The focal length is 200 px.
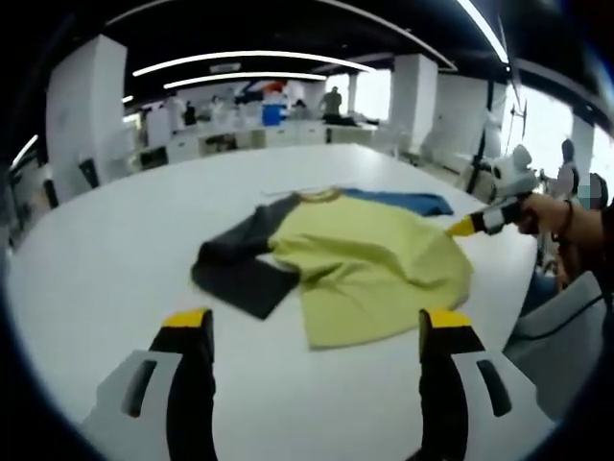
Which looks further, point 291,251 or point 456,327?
point 291,251

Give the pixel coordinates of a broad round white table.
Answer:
[115,250]

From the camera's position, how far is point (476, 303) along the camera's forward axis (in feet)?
0.77

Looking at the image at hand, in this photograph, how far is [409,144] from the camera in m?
3.51

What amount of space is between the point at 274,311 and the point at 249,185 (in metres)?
0.43

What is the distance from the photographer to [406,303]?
24.9 cm

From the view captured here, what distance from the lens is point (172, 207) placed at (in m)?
0.45

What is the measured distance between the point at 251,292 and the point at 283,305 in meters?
0.05

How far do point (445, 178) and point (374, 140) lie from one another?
1.87 m

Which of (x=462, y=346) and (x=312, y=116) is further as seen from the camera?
(x=312, y=116)

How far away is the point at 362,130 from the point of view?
2781 millimetres

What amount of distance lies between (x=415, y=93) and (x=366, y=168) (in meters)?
3.88

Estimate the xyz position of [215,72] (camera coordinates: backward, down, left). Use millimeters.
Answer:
(-4282, -4601, 2973)

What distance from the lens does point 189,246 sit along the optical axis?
33.2 cm

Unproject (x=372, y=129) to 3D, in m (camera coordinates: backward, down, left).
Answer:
(-2.628, -1.395, -0.839)

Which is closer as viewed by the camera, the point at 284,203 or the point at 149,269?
the point at 149,269

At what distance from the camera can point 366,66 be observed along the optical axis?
428.4 cm

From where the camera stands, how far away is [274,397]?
0.477 feet
